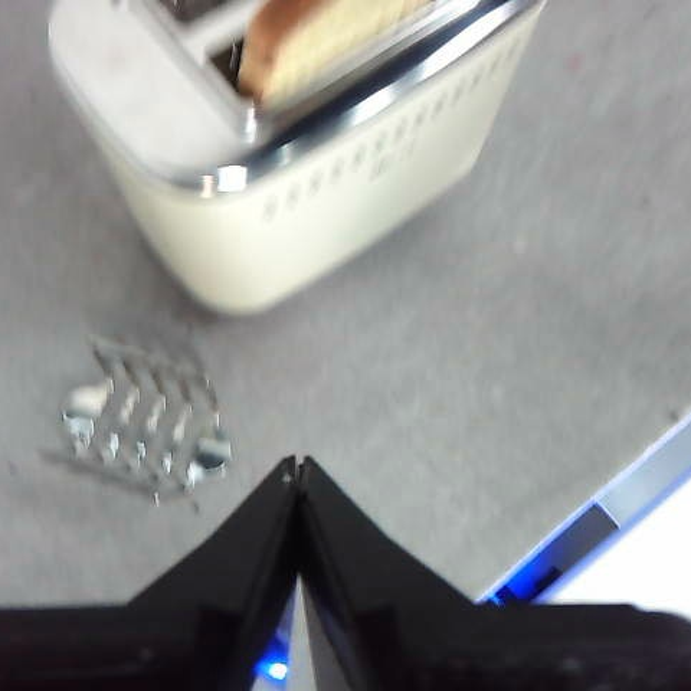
Input: Give the depth of the rack @ column 141, row 434 relative to the camera. (Unit: cm) Number only.
Output: 43.9
Input: how wide the rack @ column 141, row 434 is in cm? Number only.
Output: 11.8
